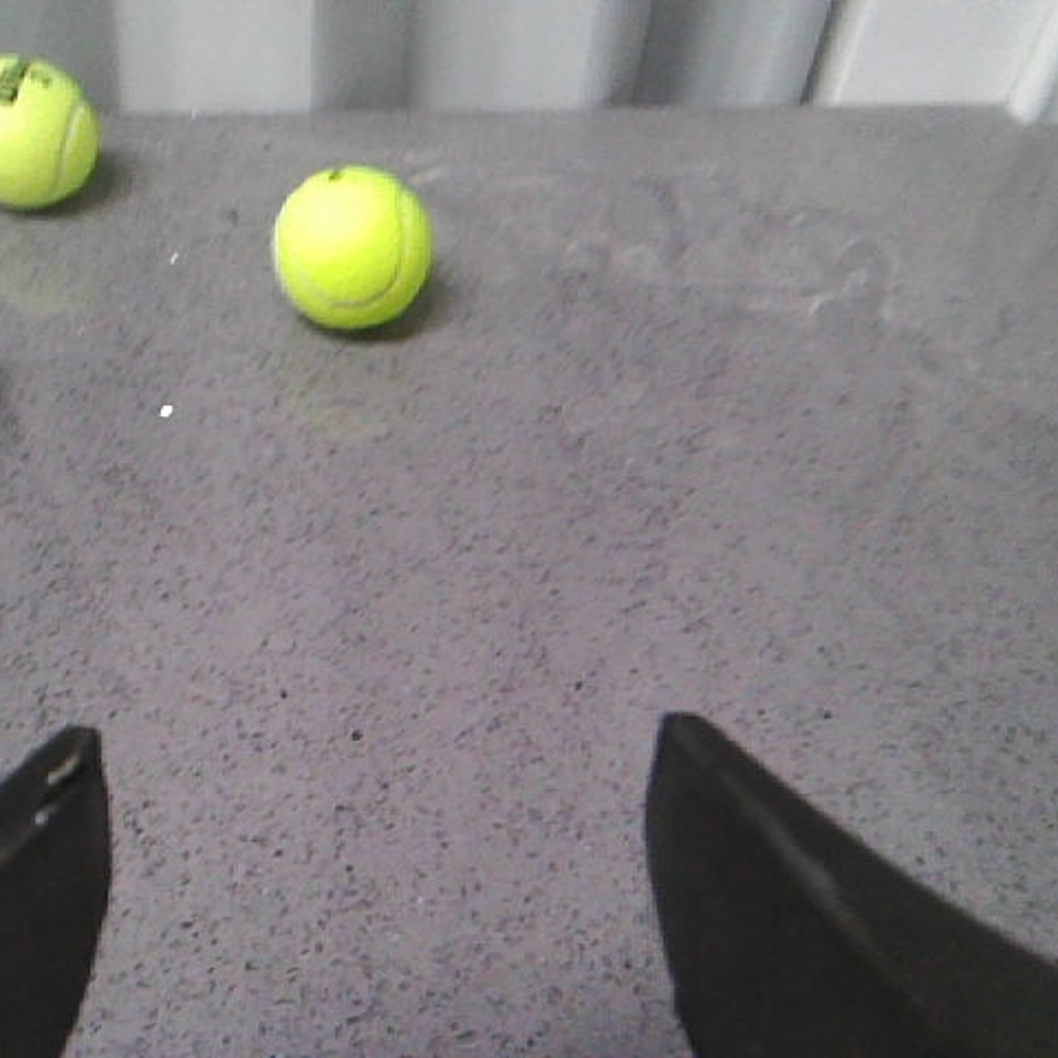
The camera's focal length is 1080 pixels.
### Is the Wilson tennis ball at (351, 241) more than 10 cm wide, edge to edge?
no

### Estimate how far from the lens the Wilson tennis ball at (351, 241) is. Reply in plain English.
Depth: 43.7 cm.

